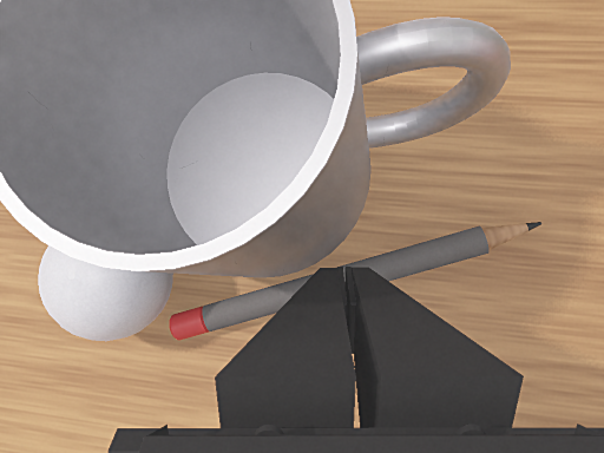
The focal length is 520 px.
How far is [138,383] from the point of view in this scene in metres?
0.194

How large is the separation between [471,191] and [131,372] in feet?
0.463

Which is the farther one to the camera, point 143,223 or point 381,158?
point 381,158

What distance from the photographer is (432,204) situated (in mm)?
185

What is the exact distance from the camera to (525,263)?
0.583 feet

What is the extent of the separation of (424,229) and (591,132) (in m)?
0.066

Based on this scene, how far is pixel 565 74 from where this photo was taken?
0.599ft

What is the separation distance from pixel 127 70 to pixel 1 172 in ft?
0.207

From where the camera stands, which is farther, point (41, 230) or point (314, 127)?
point (314, 127)

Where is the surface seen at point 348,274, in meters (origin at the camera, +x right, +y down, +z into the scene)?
(0.013, 0.013, 0.145)

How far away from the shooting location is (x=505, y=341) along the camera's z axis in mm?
176

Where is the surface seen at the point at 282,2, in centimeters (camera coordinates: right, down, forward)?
(-0.5, -5.9, 13.8)

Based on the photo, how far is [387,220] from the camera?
18.7 centimetres

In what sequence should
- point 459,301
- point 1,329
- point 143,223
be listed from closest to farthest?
point 143,223 → point 459,301 → point 1,329

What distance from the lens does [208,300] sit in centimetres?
19.4

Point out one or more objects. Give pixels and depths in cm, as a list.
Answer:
- pen [381, 263]: 17.6 cm
- ball [100, 296]: 15.7 cm
- mug [211, 125]: 19.7 cm

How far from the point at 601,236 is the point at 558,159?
0.029 metres

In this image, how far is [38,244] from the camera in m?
0.207
